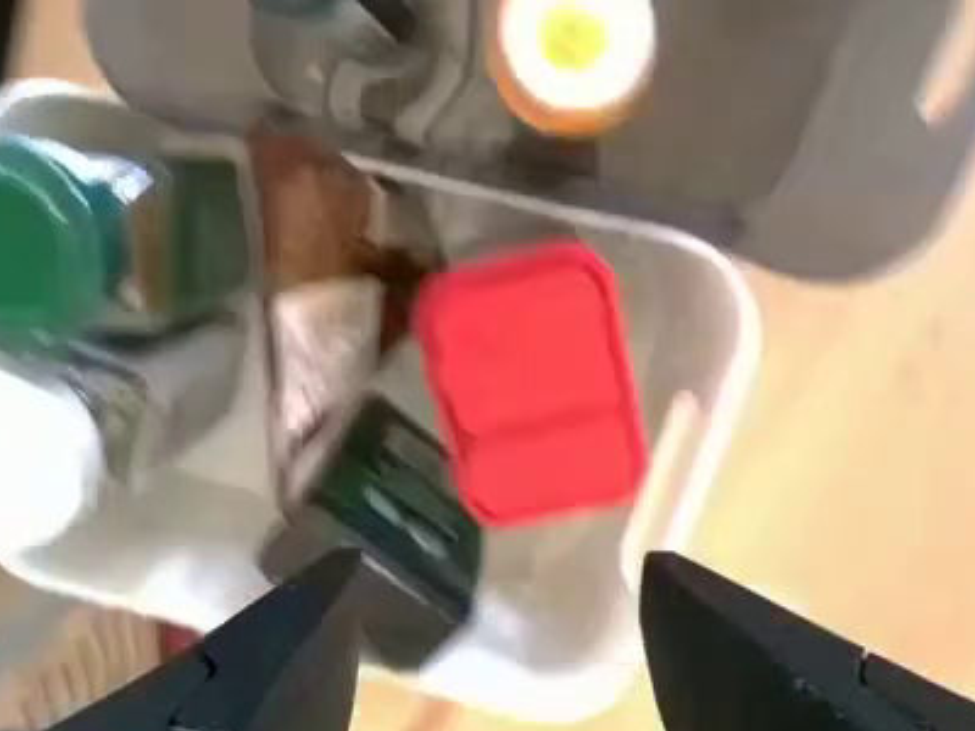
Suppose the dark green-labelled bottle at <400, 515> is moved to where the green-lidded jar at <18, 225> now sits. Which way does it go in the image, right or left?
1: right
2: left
2: left
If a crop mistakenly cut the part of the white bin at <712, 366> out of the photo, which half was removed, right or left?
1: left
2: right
2: right
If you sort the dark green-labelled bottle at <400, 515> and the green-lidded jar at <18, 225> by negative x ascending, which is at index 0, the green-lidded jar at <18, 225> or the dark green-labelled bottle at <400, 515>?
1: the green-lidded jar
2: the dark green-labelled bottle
2: the dark green-labelled bottle
